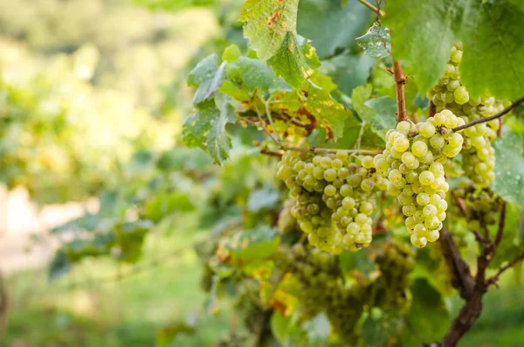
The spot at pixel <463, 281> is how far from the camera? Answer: roughly 113.6 centimeters
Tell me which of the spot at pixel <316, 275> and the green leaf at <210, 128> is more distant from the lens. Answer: the spot at pixel <316, 275>
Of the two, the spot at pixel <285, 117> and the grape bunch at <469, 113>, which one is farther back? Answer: the spot at pixel <285, 117>
